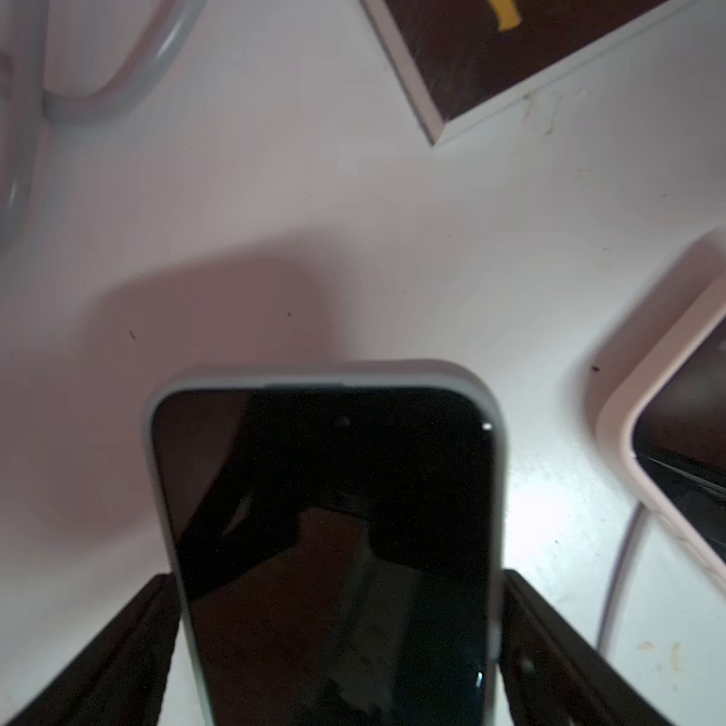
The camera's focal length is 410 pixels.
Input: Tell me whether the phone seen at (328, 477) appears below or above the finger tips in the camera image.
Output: Above.
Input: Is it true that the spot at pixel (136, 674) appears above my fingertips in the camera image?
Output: No.
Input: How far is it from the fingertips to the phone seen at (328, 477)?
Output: Approximately 3.2 cm.
